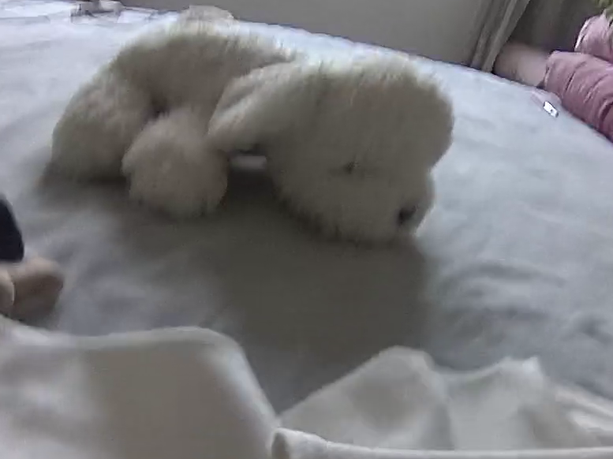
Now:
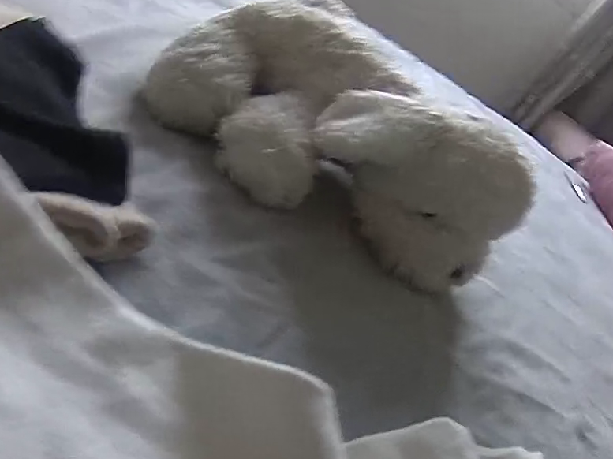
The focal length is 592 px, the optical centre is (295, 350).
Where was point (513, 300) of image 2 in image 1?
[485, 224]
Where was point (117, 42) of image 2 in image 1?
[27, 125]
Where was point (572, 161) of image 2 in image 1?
[540, 83]
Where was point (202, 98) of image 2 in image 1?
[100, 143]
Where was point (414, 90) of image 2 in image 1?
[298, 58]
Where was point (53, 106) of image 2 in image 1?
out of view
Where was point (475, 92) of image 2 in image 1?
[428, 56]
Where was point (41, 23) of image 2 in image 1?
out of view
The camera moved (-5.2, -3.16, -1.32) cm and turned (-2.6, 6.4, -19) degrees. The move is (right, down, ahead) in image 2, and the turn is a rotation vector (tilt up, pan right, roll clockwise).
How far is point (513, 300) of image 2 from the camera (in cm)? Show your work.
Match in image 1: (485, 224)
Lens distortion: too large to triangulate
Depth by eye ≈ 46.0 cm
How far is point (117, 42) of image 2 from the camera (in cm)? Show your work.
Match in image 1: (27, 125)
Lens distortion: too large to triangulate
Depth by eye ≈ 41.1 cm
